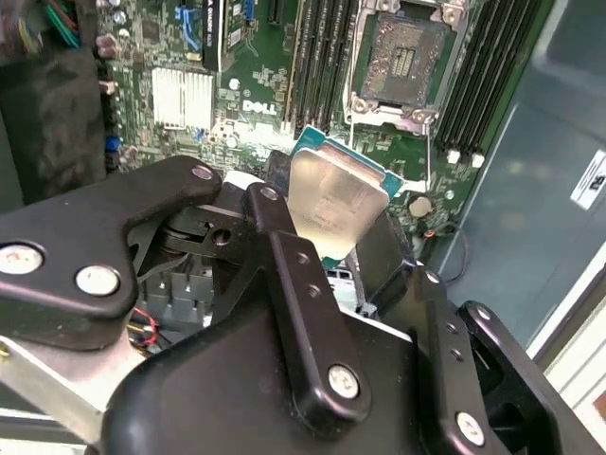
**Question:** What's nearer the camera in this picture, the finned silver heatsink or the cpu?
**Answer:** That would be the cpu.

**Question:** the finned silver heatsink, width
**Answer:** The finned silver heatsink: about 4.5 centimetres.

